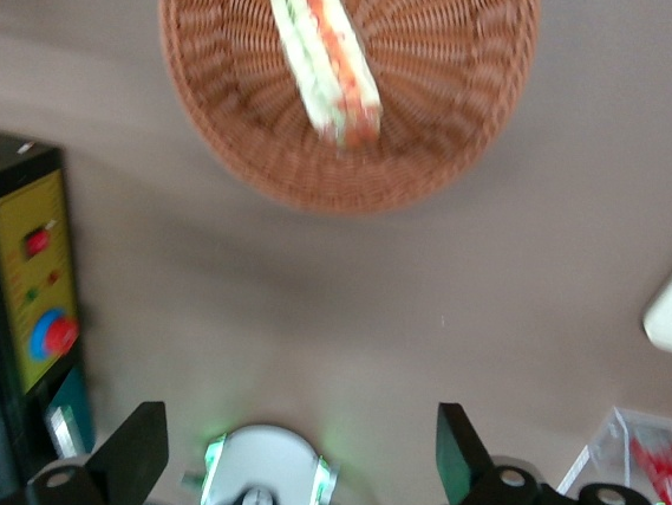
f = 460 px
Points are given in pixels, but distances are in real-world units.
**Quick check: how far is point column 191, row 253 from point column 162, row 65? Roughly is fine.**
Around 8 inches.

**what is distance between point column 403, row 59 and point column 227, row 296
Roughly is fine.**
About 13 inches.

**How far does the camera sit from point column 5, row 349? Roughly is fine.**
Its depth is about 18 inches.

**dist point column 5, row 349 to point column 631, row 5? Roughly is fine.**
Looks like 26 inches.

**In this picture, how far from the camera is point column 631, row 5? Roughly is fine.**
15 inches from the camera.

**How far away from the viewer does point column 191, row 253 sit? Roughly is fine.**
Somewhere near 21 inches.

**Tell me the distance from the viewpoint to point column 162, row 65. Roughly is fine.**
17 inches, roughly.

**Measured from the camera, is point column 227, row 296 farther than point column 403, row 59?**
Yes.

